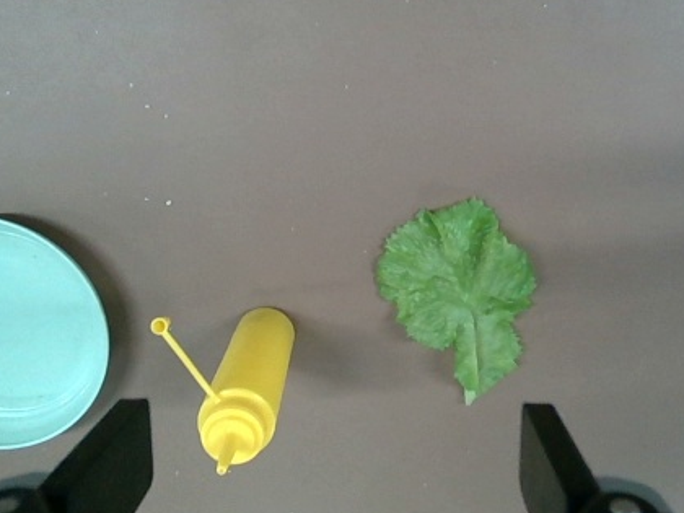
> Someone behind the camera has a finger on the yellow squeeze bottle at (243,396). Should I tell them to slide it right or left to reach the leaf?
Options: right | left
right
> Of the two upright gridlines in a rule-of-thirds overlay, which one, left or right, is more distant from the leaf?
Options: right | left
left
